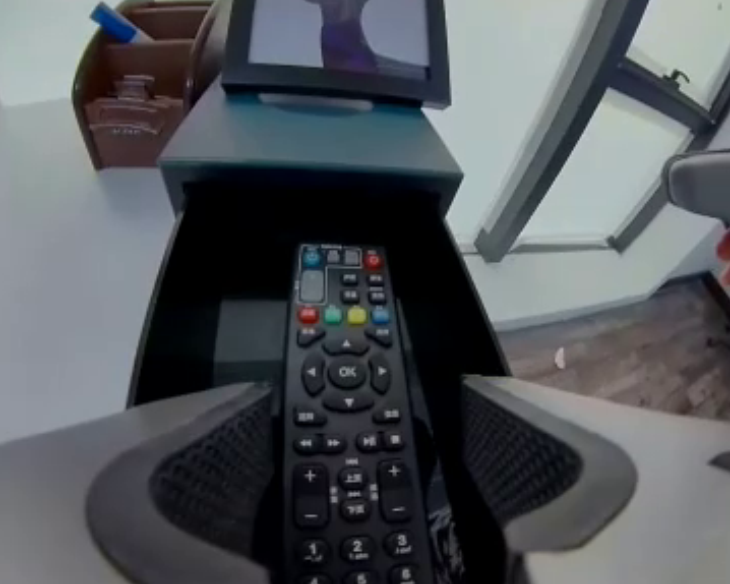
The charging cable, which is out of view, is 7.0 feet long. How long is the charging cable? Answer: The charging cable is 7.0 feet long.
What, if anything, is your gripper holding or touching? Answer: It doesn't appear to be gripping anything, though a black remote control lies between its open fingers.
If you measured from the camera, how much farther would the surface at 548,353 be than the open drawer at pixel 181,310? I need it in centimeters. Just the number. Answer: 102.8
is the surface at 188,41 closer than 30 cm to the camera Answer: yes
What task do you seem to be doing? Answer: Handling a remote control in a drawer
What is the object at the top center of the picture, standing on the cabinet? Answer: It is a framed picture or screen with a black border.
